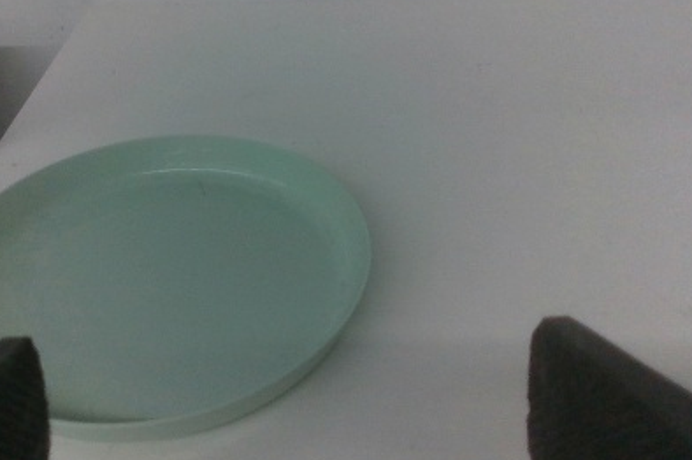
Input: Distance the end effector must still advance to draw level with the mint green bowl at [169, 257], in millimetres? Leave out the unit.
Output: 229
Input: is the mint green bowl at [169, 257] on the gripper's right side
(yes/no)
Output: no
